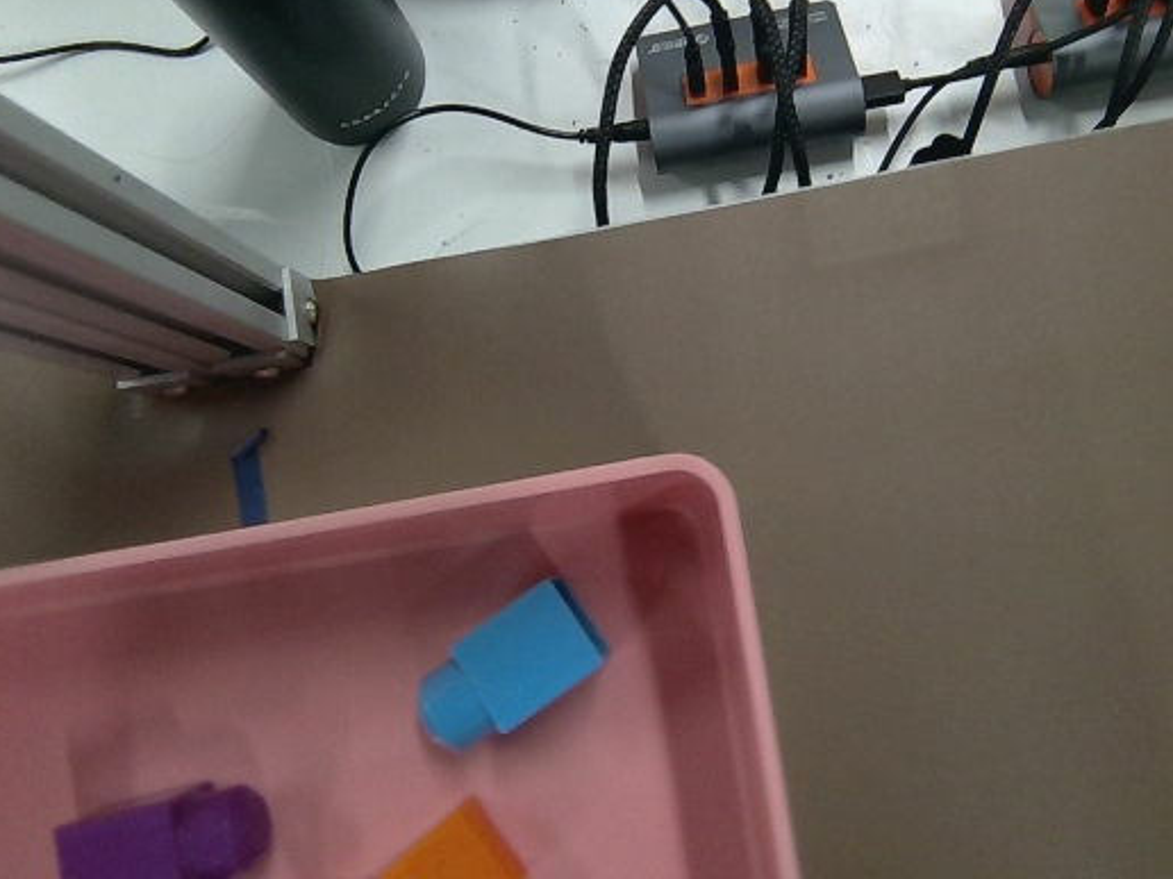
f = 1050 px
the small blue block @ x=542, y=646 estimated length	5.9cm
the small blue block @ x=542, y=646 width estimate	3.0cm
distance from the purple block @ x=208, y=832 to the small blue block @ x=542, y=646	12.0cm
